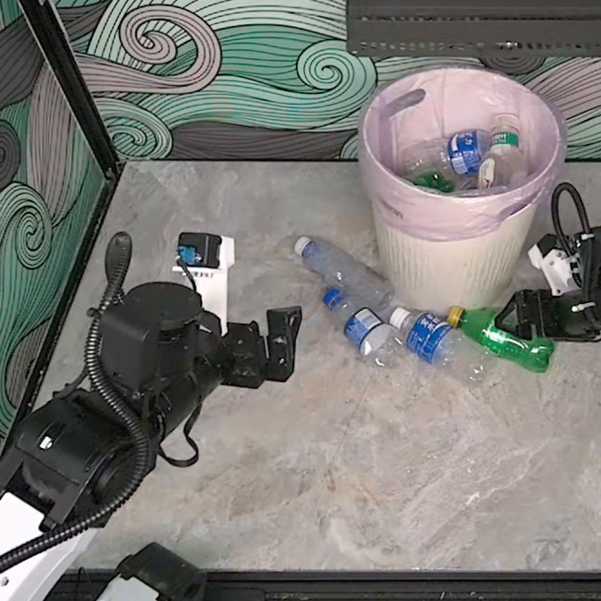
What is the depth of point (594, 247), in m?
0.791
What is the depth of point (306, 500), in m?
0.844
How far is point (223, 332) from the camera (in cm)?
59.1
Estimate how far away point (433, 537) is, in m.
0.814
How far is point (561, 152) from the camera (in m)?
0.845
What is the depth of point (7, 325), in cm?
95.8
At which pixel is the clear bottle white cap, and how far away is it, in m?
(339, 269), 1.025 m
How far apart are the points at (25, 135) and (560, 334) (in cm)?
84.9
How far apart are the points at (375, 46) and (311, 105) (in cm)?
18.0
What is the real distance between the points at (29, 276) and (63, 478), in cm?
68.7
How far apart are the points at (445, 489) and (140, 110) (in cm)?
83.5
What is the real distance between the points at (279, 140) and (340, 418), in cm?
55.0
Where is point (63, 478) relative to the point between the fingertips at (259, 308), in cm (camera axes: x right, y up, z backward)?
-7.8, -7.6, 26.2
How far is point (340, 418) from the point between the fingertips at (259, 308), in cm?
29.5
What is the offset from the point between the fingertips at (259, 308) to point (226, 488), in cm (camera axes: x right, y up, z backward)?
-7.5, -25.8, -15.8
